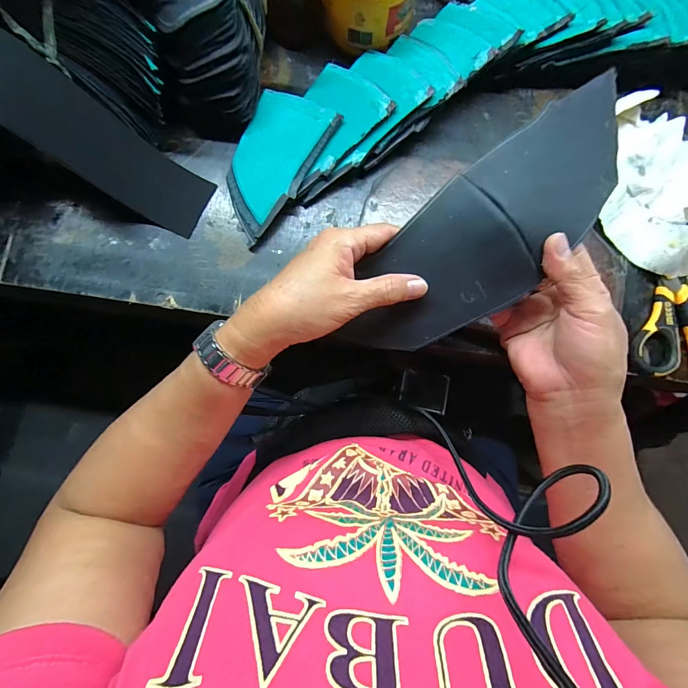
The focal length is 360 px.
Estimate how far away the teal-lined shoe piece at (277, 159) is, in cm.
36.4
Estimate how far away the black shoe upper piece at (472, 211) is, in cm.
25.8
